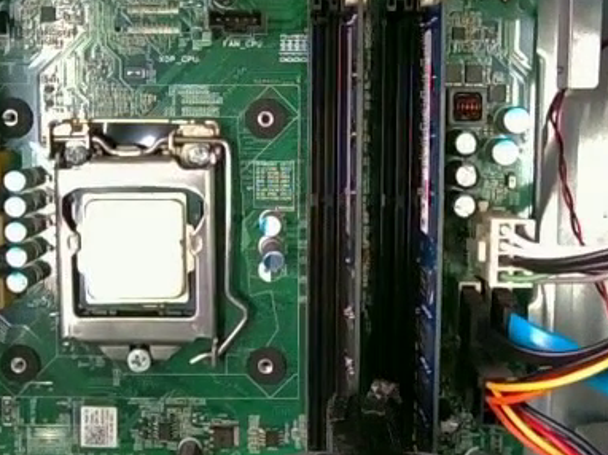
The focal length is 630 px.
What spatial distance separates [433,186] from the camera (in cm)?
16.6

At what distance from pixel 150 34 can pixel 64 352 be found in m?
0.100

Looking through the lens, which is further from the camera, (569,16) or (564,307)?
(564,307)

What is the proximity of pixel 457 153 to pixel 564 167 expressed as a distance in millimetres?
36

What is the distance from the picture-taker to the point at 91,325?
192 millimetres

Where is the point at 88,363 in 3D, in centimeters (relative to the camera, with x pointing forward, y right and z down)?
(19.9, -6.6, 4.1)

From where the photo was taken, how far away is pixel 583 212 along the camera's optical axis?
0.206 metres

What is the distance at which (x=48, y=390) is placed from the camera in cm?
20.0

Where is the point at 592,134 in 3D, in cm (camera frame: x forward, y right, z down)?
(20.2, 9.5, -3.0)

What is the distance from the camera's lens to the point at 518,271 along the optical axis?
169 mm

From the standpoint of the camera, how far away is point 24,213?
7.26 inches

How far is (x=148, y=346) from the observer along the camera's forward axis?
0.196 meters

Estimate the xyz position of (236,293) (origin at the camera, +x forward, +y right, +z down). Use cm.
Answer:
(19.4, -2.0, 2.0)

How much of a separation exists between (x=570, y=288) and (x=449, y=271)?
0.049 m

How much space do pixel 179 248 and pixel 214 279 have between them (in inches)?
0.54

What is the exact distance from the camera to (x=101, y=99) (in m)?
0.186

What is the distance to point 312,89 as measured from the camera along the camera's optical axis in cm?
18.2

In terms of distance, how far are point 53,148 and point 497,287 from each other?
13.5 cm

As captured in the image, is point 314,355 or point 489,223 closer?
point 489,223

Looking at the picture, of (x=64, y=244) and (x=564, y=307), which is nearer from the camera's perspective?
(x=64, y=244)

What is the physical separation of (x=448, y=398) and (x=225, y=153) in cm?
9.8
